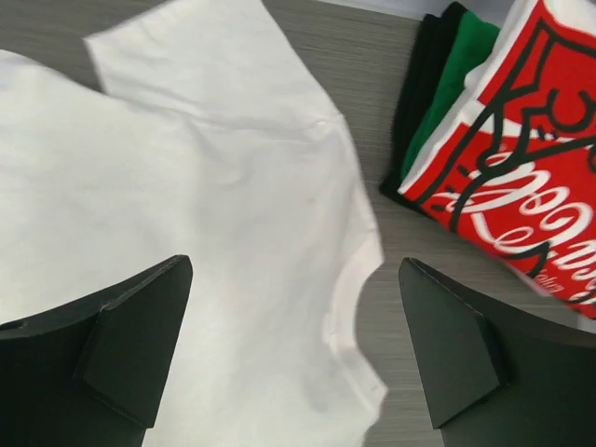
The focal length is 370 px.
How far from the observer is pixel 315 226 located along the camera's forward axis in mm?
375

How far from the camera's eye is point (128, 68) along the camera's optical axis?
36.0 cm

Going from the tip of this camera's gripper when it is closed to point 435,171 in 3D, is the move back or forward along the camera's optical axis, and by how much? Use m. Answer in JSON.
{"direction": "forward", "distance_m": 0.150}

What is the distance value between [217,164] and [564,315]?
1.396 ft

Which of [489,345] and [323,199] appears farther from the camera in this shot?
[323,199]

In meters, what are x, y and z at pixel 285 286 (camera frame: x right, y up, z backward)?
(-0.014, -0.063, -0.365)

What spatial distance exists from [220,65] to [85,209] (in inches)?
7.69

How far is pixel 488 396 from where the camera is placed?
8.1cm

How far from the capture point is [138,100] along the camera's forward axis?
358 millimetres

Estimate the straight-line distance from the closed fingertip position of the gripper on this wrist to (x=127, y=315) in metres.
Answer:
0.069

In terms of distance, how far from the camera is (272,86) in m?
0.383

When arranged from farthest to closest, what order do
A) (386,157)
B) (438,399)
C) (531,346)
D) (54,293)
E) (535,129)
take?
(386,157) → (54,293) → (535,129) → (438,399) → (531,346)

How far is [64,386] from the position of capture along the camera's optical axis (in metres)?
0.071

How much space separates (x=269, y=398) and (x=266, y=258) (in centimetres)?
13.6

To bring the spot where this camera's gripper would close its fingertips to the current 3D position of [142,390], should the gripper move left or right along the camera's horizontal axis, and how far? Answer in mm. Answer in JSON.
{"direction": "left", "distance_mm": 43}

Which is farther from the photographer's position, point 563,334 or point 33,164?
point 33,164

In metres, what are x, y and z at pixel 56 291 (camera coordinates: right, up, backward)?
(-0.223, -0.063, -0.331)

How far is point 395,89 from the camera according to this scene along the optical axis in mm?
409

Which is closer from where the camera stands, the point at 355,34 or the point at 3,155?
the point at 3,155

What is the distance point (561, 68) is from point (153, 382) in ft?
1.162

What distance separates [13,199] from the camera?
332 millimetres

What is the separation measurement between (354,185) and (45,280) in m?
0.310

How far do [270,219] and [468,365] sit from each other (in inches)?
11.44

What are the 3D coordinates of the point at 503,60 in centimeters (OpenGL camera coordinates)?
(15.9, 12.6, -28.1)

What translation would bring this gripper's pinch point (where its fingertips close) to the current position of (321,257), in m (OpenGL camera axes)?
(0.026, -0.017, -0.224)

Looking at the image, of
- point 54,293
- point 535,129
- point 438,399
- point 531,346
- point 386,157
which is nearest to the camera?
point 531,346

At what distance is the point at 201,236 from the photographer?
35.6cm
